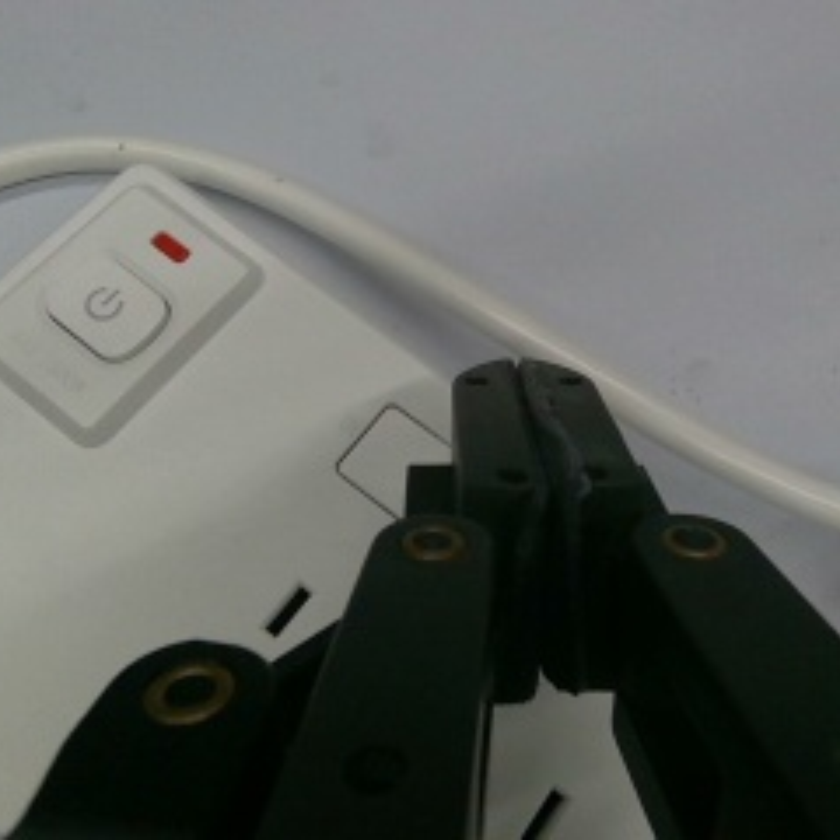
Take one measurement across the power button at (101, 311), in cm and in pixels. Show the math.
Physical span ≈ 1.3 cm
Edge pixels: (78, 341), (131, 275)
Span in pixels = √((131 - 78)² + (341 - 275)²) = 85 px
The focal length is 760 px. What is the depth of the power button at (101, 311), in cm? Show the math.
Distance = focal length × physical span / span in pixels = 760 × 1.3 / 85 = 11.6 cm
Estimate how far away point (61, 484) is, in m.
0.109
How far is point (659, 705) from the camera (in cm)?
7.0
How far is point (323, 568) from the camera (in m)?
0.107
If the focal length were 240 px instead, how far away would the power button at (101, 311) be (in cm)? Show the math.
Distance = focal length × physical span / span in pixels = 240 × 1.3 / 85 = 3.7 cm
